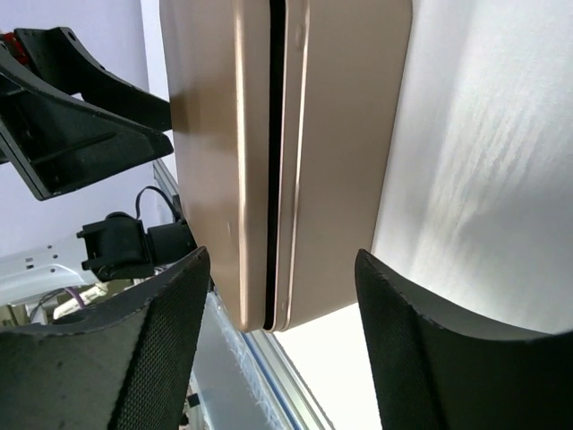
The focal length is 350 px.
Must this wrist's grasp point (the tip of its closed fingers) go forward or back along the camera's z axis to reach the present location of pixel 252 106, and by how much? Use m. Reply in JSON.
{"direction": "back", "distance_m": 0.020}

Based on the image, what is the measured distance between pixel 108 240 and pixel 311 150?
0.421 m

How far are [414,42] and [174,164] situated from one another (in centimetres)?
52.2

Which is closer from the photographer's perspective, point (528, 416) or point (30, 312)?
point (528, 416)

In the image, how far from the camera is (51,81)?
0.855ft

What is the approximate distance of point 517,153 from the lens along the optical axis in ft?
0.388

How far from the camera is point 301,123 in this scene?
0.136 m

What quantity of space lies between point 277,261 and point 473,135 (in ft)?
0.313

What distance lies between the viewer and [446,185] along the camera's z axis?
145mm

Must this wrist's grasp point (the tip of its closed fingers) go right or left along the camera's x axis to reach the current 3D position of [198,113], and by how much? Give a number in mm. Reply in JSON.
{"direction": "left", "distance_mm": 46}

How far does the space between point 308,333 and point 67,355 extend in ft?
0.802

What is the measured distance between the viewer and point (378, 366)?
0.115 metres

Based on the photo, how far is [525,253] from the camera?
0.122 metres

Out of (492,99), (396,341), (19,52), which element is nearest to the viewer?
(396,341)

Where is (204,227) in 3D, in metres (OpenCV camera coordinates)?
(-0.055, 0.009, 0.232)

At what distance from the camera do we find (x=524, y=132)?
11.5cm

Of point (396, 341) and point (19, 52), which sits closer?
point (396, 341)

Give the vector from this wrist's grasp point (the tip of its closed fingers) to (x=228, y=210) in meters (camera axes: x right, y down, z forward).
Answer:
(-0.025, -0.020, 0.016)

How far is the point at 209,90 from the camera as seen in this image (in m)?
0.163

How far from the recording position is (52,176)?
21.7 cm

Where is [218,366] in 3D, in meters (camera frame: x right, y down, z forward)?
(-0.119, 0.258, 0.593)

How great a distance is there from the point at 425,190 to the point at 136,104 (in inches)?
10.16

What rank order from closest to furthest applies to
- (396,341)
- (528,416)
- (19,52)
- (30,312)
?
1. (528,416)
2. (396,341)
3. (19,52)
4. (30,312)

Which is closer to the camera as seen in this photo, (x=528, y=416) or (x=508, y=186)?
(x=528, y=416)

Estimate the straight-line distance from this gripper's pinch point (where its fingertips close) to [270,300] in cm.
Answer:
3.7

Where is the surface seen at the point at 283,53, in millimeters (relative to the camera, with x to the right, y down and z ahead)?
(-2, -58, 125)

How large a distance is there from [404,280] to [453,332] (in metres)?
0.043
